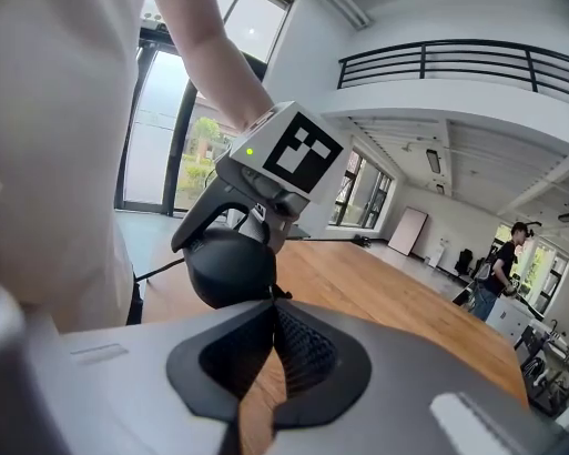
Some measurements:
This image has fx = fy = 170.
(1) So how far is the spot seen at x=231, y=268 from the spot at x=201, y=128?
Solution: The real-world distance between the spot seen at x=231, y=268 and the spot at x=201, y=128 is approximately 2.65 m.
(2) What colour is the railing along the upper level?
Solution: The railing is black.
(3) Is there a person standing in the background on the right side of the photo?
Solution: Yes, there is.
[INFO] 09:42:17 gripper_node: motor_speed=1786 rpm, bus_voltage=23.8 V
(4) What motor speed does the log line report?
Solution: The log line reports a motor speed of 1786 rpm.
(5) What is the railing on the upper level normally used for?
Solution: It is normally used to keep people from falling over the edge.
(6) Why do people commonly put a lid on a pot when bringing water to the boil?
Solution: A lid keeps the heat in, so the water boils sooner.
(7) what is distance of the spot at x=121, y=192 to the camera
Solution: The estimated depth of the spot at x=121, y=192 from the camera is 1.75 m.
